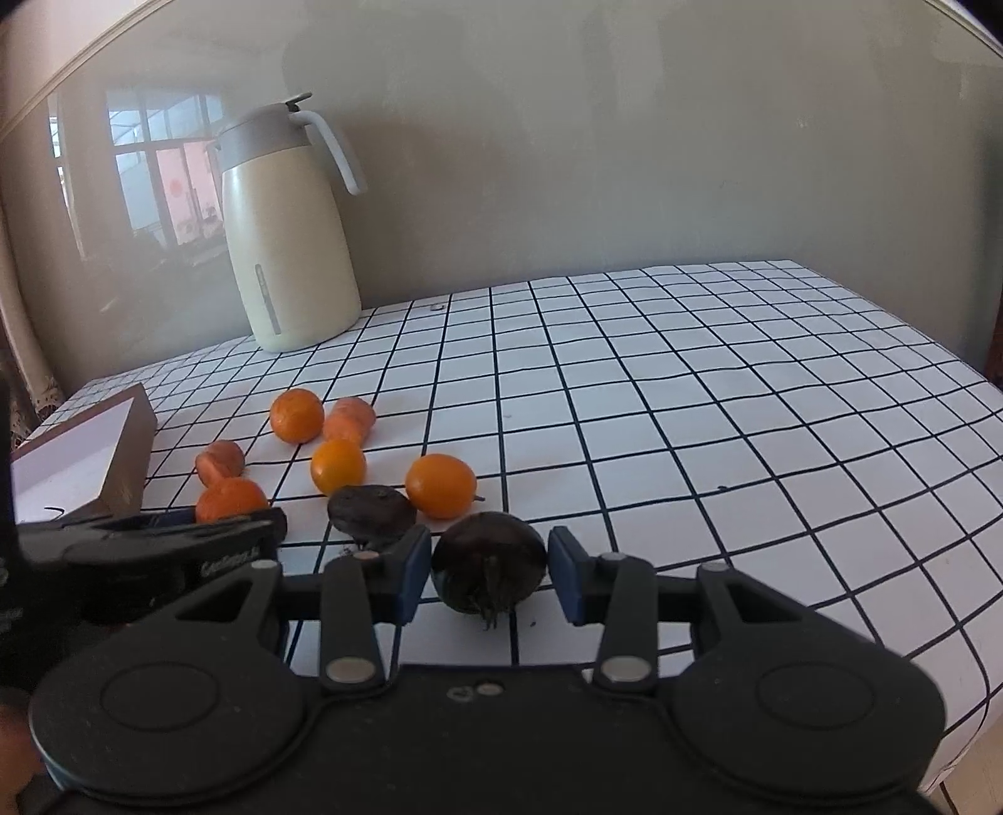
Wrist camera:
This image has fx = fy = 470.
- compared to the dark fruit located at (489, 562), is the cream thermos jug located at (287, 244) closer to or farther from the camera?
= farther
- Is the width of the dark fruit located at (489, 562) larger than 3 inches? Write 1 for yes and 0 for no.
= 0
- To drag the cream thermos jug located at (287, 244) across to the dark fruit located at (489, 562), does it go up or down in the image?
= down
